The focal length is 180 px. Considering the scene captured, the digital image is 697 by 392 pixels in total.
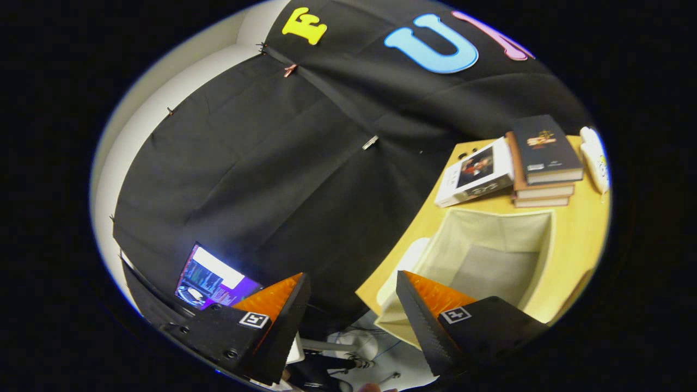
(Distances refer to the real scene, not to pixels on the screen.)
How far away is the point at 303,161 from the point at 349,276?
28.97 inches

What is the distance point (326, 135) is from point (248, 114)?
481 millimetres

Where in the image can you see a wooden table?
(576, 239)

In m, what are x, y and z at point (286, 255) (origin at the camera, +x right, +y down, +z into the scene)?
(-0.324, 0.292, 0.791)

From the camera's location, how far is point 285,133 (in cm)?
81.7

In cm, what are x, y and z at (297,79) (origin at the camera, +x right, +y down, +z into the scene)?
(-36.1, -91.5, 84.4)

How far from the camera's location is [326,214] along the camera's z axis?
881mm

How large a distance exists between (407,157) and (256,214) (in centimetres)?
88.1

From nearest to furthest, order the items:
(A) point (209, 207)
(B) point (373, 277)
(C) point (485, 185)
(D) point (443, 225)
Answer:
(D) point (443, 225) → (C) point (485, 185) → (B) point (373, 277) → (A) point (209, 207)

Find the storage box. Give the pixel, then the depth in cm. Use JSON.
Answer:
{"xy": [490, 256], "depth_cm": 27.8}

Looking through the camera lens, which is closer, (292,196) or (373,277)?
(373,277)

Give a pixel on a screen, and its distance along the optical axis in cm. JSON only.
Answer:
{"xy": [212, 280], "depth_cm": 50.4}

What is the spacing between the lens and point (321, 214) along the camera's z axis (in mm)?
869

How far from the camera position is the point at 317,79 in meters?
0.831

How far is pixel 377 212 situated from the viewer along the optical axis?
983 mm

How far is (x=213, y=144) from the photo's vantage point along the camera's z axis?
26.10 inches

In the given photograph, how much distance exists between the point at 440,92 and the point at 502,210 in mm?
577

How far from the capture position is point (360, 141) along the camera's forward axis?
3.205 feet

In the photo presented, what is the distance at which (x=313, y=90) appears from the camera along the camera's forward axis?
0.883 m

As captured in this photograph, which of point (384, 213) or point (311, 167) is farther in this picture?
point (384, 213)
